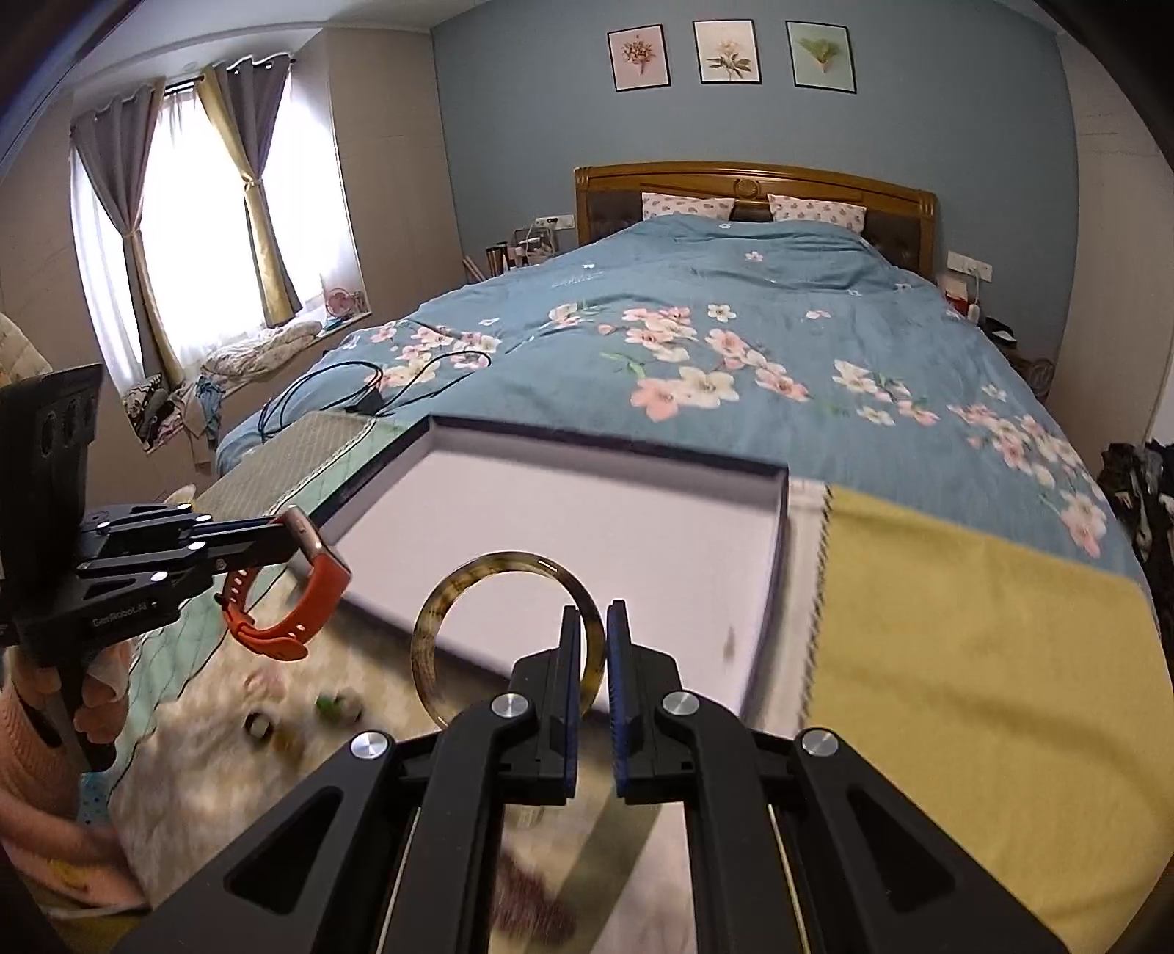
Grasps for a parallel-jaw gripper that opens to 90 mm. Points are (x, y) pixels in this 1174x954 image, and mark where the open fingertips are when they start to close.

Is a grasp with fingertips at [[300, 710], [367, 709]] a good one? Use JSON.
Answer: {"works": true}

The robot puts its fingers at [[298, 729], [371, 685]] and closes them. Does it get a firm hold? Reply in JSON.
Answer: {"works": true}

